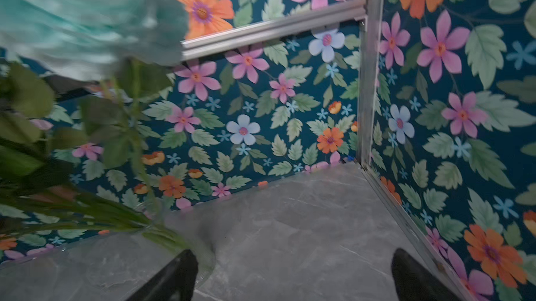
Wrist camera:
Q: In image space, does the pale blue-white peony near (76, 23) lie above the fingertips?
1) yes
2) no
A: 1
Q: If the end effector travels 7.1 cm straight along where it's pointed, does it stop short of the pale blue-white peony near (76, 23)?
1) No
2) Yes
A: 1
